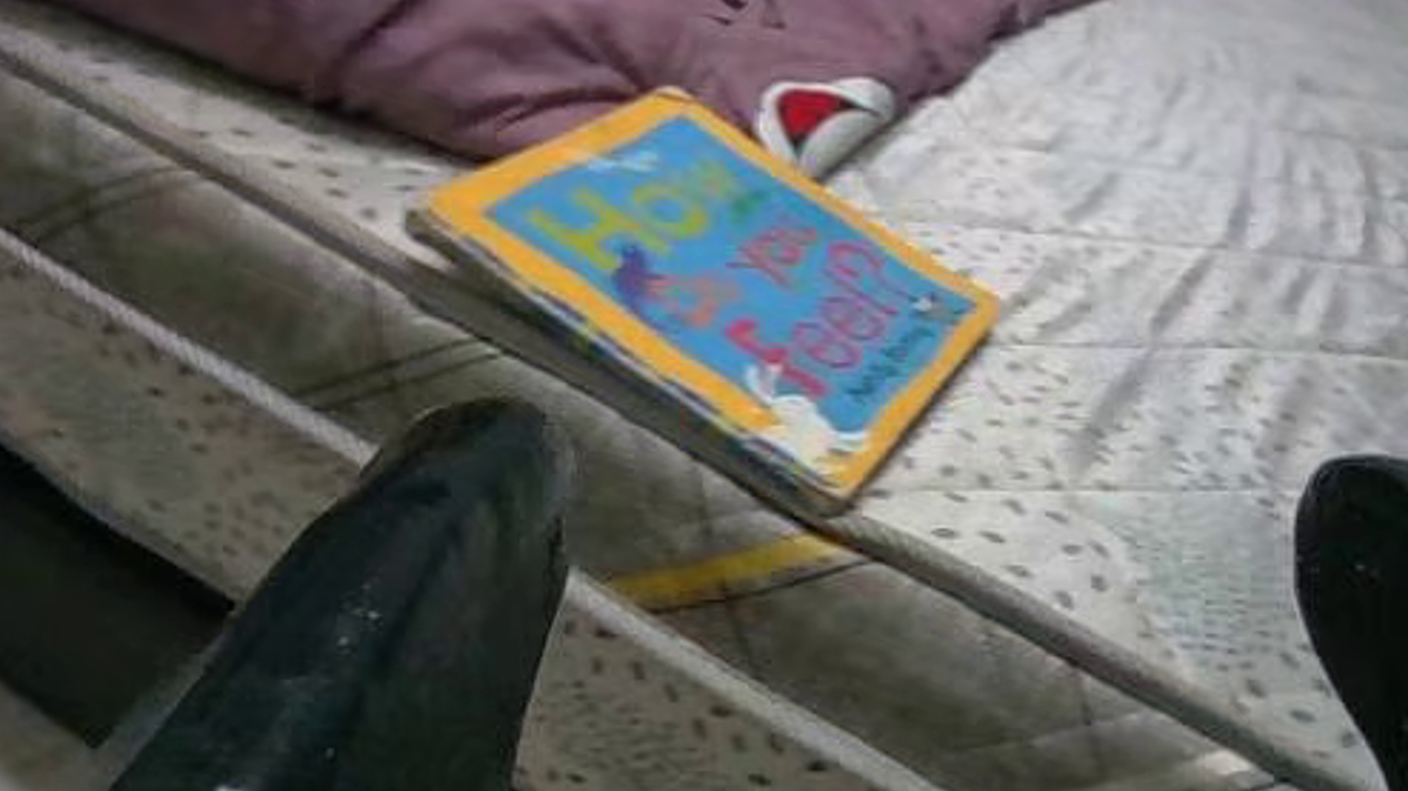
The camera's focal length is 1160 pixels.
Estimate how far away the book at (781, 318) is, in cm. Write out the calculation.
Actual span ≈ 18.5 cm
Endpoints: (530, 151), (923, 412)
Span in the image = √((923 - 530)² + (412 - 151)²) = 472 px
Distance from the camera = focal length · actual span / span in the image = 1160 · 18.5 / 472 = 45.5 cm
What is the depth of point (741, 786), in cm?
41.8
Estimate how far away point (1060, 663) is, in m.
0.374
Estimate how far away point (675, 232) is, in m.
0.456
